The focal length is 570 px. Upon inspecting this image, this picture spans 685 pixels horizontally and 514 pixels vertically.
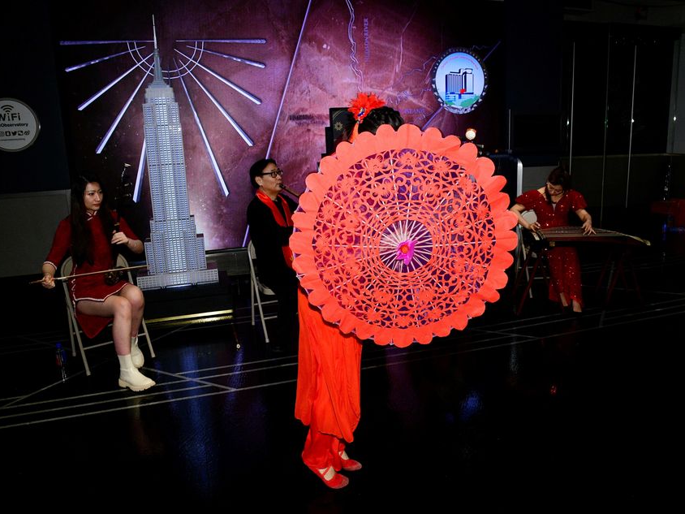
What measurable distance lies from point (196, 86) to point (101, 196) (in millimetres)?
3381

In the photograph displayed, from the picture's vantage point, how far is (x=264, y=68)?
6.96 meters

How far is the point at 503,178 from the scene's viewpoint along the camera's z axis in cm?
201

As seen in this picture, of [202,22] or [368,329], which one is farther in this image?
[202,22]

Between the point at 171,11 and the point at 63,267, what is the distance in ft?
12.3

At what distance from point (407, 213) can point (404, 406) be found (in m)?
1.70

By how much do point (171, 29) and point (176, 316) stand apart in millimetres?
3516

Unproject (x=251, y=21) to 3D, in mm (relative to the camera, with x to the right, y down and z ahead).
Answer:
(-1086, -2804, 6833)

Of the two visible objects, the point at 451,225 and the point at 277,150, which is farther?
the point at 277,150

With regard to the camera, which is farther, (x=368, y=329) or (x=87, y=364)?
(x=87, y=364)

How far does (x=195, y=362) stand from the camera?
13.7 ft

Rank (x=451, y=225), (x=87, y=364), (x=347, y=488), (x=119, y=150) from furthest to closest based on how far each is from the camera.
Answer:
(x=119, y=150), (x=87, y=364), (x=347, y=488), (x=451, y=225)

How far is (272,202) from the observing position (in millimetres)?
4254

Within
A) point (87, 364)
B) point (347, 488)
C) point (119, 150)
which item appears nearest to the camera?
point (347, 488)

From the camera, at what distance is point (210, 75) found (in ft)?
22.3

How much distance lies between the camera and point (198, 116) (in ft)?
22.4

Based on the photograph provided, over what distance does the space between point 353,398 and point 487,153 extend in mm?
6007

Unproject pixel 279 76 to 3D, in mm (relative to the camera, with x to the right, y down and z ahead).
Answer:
(-768, -2207, 7020)

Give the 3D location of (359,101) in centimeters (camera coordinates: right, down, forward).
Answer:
(7, -62, 230)

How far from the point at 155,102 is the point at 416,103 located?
3845mm

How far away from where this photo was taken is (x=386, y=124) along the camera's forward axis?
6.60 ft

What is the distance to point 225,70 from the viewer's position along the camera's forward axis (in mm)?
6833

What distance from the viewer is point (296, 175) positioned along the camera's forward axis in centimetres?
726
